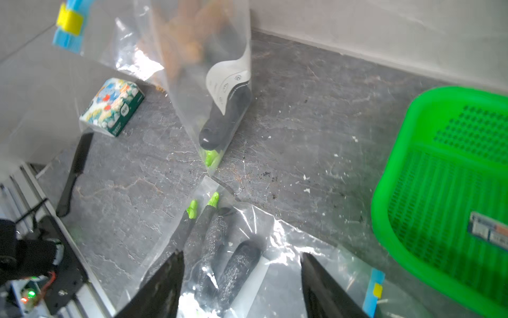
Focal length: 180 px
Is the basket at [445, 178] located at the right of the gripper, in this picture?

Yes

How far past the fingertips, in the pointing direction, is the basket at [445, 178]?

Estimated 19.1 centimetres.

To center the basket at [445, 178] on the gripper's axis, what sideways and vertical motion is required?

Move the gripper 33.1 centimetres to the right and 7.0 centimetres down.

